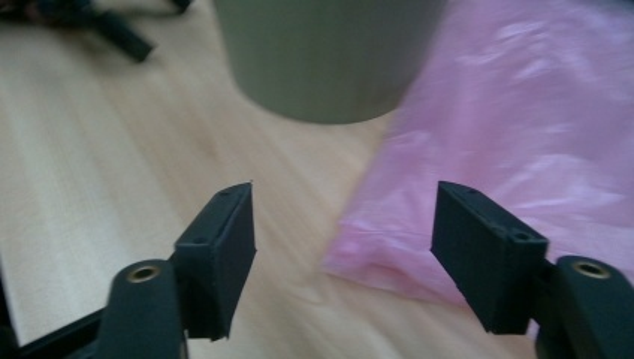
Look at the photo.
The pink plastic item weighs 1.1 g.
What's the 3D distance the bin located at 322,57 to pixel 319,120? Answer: 0.051 m
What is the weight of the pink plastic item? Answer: 1.1 g
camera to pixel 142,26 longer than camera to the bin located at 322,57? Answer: yes
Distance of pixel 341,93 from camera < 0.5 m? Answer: yes
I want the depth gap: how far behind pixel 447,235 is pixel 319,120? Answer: 0.157 m
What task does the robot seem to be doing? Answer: Possibly reaching for the pink plastic
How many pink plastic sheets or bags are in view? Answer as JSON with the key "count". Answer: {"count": 1}
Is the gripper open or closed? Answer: The gripper is open.
